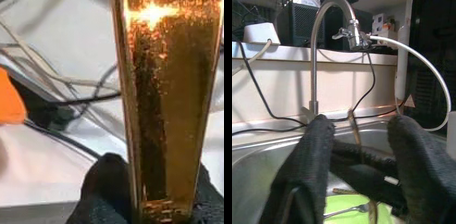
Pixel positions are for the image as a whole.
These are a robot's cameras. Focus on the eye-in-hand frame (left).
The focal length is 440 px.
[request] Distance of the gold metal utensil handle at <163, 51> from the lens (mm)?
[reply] Around 67 mm.
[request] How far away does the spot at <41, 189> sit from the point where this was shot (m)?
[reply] Around 0.381 m.
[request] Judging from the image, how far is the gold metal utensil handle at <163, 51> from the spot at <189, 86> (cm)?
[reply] Around 0.7 cm.
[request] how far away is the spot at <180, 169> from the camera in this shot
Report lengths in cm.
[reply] Around 6.6 cm.
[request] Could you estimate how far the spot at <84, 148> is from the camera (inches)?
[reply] Around 21.6 in.
